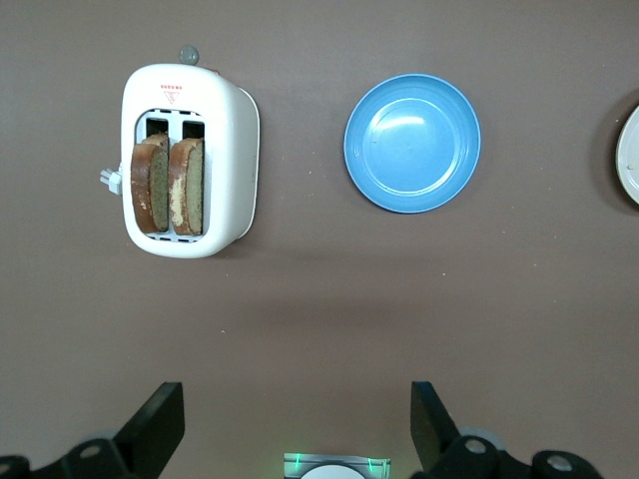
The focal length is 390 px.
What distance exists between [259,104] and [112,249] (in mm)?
336

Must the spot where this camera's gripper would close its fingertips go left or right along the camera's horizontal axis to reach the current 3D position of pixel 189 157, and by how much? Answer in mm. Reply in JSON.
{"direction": "left", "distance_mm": 127}

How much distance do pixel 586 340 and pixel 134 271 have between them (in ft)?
2.51

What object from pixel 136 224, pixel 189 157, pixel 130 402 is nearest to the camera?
pixel 189 157

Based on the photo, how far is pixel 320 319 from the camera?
2.124 ft

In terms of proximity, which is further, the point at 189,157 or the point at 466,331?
the point at 466,331

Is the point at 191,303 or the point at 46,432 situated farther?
the point at 46,432

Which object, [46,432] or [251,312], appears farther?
[46,432]

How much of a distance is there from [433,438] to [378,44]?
563 mm

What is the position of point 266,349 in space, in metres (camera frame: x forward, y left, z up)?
(0.661, 0.097, -0.181)

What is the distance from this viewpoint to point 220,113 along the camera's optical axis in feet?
1.40

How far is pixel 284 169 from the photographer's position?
23.48 inches

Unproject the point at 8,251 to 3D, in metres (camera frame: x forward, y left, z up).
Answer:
(0.633, 0.519, -0.013)

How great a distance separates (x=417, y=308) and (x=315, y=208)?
238mm

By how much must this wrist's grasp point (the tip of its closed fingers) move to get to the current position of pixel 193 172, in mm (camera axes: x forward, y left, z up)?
(250, 129, 139)

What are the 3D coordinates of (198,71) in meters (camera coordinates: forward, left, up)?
(0.421, 0.136, 0.189)

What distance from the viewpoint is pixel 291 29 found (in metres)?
0.55

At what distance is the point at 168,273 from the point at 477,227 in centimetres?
50.6

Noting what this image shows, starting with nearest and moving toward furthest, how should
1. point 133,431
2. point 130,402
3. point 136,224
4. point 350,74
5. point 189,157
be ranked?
1. point 133,431
2. point 189,157
3. point 136,224
4. point 350,74
5. point 130,402

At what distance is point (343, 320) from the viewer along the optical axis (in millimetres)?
647

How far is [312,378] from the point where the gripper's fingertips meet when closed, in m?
0.54

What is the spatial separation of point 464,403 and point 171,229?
0.57 m

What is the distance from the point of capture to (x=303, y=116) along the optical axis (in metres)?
0.58

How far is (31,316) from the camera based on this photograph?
656mm

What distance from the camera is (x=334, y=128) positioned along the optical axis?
58.2 centimetres

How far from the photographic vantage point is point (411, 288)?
0.63 meters

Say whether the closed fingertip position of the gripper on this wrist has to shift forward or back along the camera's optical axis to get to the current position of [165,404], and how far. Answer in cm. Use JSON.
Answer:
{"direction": "back", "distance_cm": 3.1}
